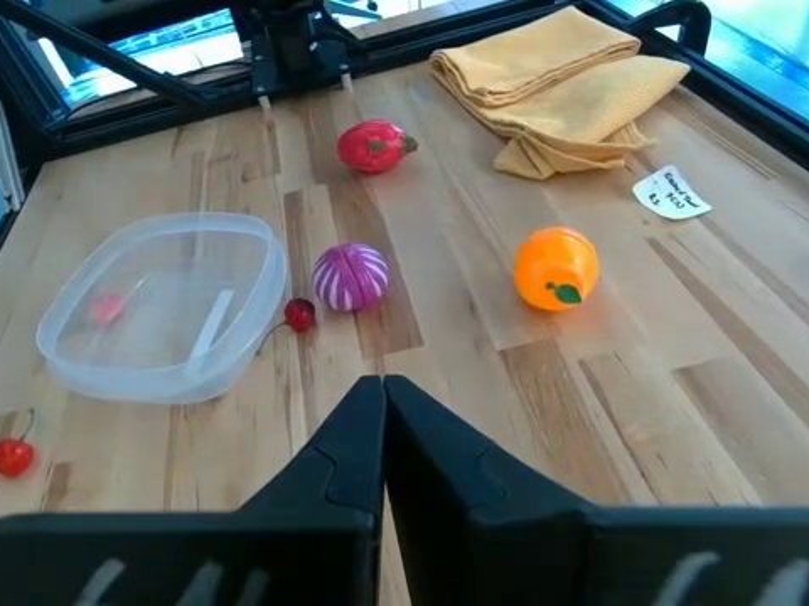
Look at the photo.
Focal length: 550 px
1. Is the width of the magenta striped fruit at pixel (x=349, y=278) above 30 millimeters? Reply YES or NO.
YES
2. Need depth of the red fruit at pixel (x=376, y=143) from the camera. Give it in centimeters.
51.8
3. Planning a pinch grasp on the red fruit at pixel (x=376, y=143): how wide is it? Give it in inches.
2.3
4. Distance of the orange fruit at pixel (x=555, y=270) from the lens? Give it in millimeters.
353
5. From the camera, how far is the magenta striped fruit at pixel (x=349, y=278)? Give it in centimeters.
39.9
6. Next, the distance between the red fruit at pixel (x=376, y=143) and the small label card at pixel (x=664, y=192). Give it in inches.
9.7
